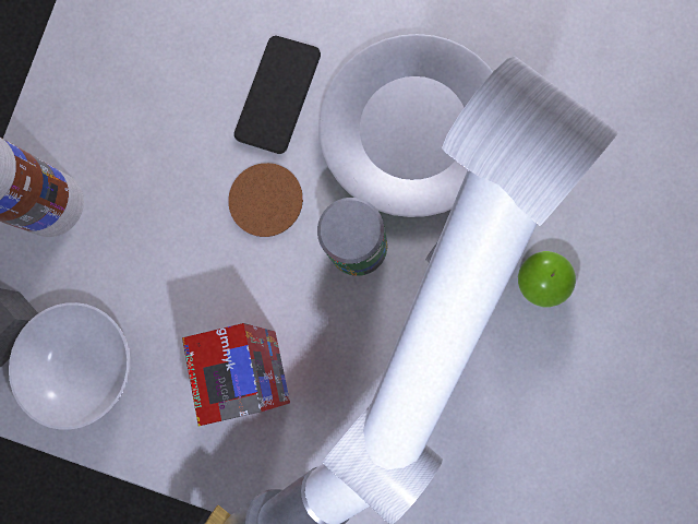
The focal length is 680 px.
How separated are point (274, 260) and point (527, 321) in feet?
1.05

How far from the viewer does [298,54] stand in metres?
0.89

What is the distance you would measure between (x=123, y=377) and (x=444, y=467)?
40.2cm

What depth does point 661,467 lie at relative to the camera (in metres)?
0.78

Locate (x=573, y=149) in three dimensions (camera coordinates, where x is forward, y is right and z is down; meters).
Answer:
(0.313, 0.104, -0.052)

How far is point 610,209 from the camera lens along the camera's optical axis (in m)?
0.83

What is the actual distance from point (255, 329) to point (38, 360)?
1.026 ft

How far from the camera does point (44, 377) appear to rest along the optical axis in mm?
845

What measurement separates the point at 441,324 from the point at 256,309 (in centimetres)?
49.0

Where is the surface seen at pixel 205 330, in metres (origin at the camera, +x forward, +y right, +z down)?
(0.849, -0.180, 0.086)

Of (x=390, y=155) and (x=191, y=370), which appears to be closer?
(x=191, y=370)

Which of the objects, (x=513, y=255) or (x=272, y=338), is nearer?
(x=513, y=255)

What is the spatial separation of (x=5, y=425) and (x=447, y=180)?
24.98 inches

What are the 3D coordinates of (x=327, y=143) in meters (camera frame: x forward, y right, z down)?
(0.854, -0.027, -0.149)

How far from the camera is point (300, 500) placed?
20.34 inches

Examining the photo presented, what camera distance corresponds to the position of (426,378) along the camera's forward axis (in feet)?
1.34

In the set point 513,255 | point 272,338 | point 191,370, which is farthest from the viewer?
point 272,338

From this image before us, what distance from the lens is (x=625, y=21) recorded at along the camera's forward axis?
0.86 m

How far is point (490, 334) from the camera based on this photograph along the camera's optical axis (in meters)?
0.82

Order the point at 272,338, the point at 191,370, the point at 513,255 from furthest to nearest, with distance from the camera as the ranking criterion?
the point at 272,338 > the point at 191,370 > the point at 513,255

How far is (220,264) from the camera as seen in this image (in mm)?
860

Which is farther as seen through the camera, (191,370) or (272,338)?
(272,338)

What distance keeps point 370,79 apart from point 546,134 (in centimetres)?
58.6
